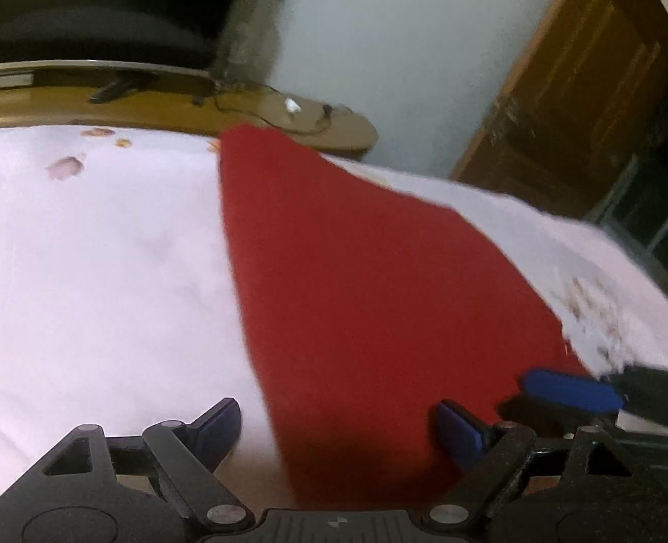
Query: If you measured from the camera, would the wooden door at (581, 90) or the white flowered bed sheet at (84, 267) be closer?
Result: The white flowered bed sheet.
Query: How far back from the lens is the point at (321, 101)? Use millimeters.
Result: 1060 millimeters.
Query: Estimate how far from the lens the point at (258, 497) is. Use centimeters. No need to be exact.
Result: 12 centimeters.
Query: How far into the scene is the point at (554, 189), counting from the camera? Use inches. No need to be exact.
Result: 60 inches.
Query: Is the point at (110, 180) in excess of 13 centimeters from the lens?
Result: Yes.
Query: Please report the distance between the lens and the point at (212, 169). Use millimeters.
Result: 292 millimeters.
